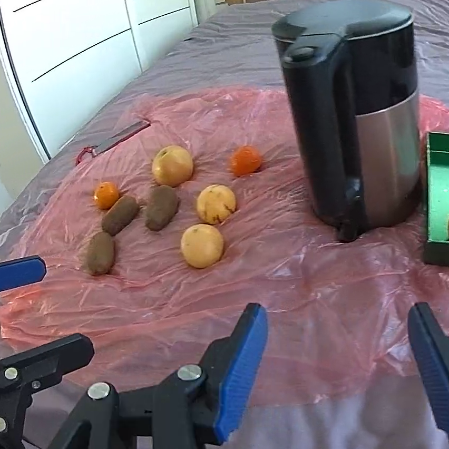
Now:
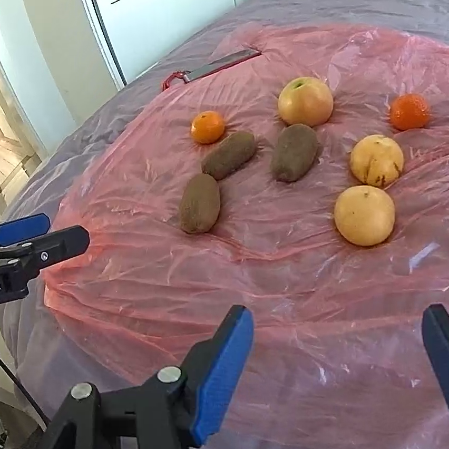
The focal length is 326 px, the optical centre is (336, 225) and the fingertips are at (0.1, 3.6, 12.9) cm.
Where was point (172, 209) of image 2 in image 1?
[82, 260]
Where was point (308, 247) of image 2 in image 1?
[166, 273]
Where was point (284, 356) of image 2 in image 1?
[143, 342]
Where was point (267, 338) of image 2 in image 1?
[133, 333]
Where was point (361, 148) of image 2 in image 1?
[201, 197]
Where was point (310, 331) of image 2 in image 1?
[159, 326]
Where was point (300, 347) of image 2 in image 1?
[153, 336]
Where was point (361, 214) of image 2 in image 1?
[193, 245]
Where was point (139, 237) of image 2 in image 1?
[62, 283]
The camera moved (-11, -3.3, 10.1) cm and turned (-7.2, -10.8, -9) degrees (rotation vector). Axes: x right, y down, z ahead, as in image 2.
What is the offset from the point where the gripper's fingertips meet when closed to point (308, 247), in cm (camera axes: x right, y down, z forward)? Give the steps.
In image 1: (166, 273)
Lens distortion: too large to triangulate
Depth ≈ 26.6 cm
Right of the camera = (x − centre x) × depth ÷ focal length = (308 − 336) × 26.6 ÷ 326 = -2.3 cm
Down from the camera = (y − centre y) × depth ÷ focal length = (247 − 225) × 26.6 ÷ 326 = 1.8 cm
Offset = (right, down, depth) − fingertips = (-2.3, 1.8, 26.6) − (0.1, 3.6, 12.9) = (-2.4, -1.8, 13.7) cm
Would closing now pinch that exact spot? no
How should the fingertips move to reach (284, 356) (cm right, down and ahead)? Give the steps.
In image 1: (143, 342)
Lens distortion: too large to triangulate
Depth ≈ 19.7 cm
Right of the camera ≈ -3.4 cm
Down from the camera ≈ 8.5 cm
Offset = (right, down, depth) − fingertips = (-3.4, 8.5, 19.7) − (0.1, 3.6, 12.9) = (-3.5, 4.9, 6.8) cm
Would closing now pinch that exact spot? no
